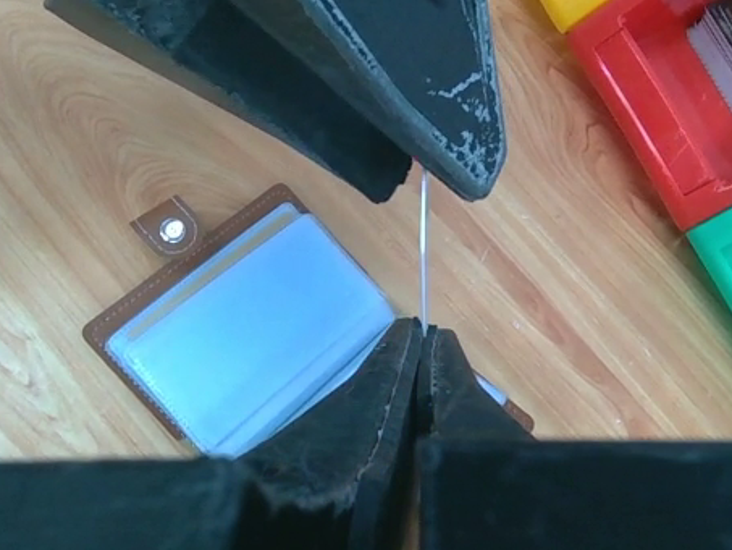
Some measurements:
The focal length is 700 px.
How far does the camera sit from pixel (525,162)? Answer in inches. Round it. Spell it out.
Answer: Fourteen inches
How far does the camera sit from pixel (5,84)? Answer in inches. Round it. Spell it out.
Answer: Twelve inches
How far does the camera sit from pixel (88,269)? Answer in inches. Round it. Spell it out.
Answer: Twelve inches
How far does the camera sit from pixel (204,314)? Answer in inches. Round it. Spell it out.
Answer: Eleven inches
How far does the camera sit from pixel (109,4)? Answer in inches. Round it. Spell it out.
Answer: Five inches
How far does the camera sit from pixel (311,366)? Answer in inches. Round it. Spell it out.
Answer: Eleven inches
